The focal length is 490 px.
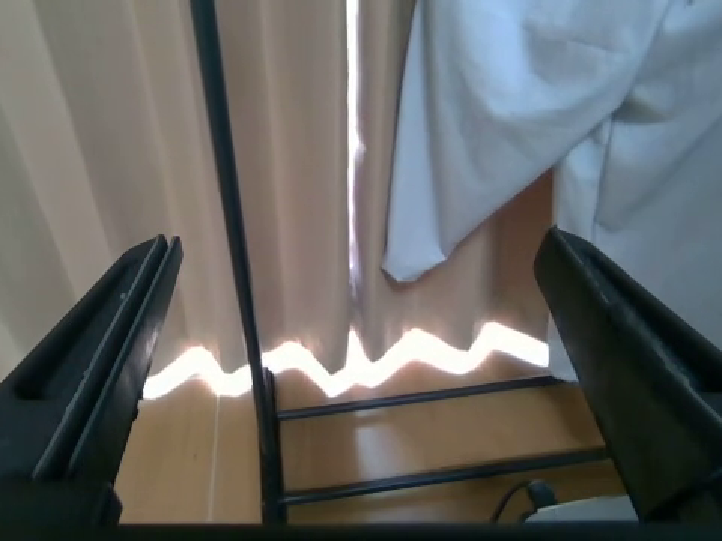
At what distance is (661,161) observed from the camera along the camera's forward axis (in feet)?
1.690

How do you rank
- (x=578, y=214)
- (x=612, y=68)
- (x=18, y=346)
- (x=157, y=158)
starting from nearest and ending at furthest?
1. (x=612, y=68)
2. (x=578, y=214)
3. (x=157, y=158)
4. (x=18, y=346)

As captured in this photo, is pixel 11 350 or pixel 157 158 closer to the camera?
pixel 157 158

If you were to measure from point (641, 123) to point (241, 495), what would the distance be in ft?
2.473

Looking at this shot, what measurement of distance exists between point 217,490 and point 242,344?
0.260 meters

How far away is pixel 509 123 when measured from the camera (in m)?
0.560

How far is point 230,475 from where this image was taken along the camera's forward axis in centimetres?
81.3

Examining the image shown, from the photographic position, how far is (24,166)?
68.8 cm

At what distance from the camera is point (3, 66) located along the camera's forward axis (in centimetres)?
59.1

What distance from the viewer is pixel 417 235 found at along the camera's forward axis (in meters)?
0.761

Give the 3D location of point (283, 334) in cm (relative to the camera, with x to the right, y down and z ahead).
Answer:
(-15.8, 13.0, 98.3)

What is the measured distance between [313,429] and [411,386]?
207 mm

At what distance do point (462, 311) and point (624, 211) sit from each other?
0.412 m

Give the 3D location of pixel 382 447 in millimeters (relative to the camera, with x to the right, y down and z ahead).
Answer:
(36, 308, 858)

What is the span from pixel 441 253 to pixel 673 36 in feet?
1.316

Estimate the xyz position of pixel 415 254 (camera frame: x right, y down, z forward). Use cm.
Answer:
(8.3, -2.4, 77.8)

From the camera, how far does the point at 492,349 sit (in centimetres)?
102.7

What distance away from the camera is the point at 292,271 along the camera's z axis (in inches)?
34.53

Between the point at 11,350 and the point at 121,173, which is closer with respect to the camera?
the point at 121,173

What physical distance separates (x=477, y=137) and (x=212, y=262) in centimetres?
45.6

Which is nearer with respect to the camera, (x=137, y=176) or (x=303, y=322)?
(x=137, y=176)

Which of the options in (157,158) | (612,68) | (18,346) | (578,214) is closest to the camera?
(612,68)

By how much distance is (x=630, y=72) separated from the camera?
47.9 centimetres
